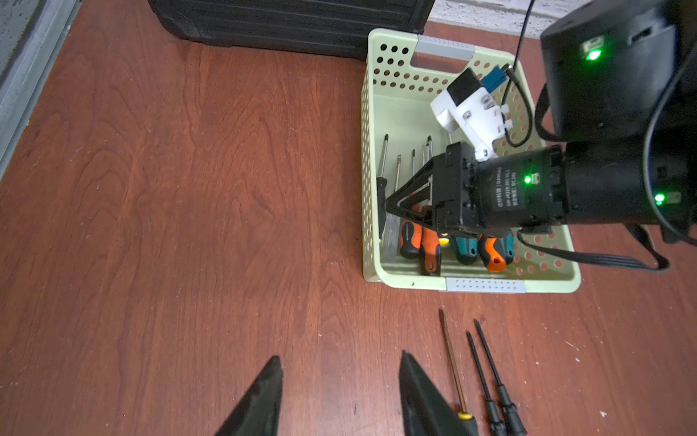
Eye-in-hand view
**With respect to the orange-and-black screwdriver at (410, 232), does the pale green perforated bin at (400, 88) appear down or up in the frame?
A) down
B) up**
B

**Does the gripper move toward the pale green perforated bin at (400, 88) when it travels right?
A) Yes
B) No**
A

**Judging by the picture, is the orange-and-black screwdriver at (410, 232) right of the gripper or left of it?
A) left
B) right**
B

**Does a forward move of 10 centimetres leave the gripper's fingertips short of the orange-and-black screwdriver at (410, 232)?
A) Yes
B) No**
A

